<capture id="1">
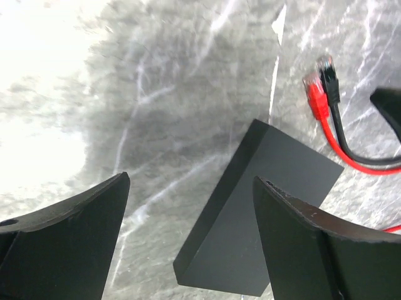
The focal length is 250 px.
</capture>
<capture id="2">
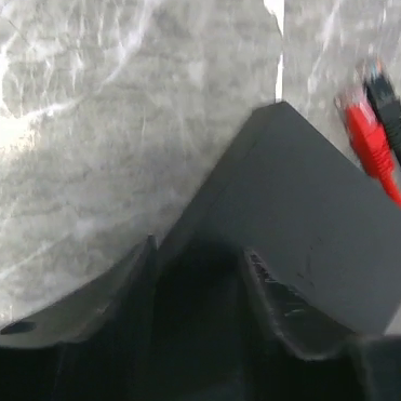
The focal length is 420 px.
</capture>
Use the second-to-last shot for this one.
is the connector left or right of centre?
right

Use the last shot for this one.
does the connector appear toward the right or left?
right

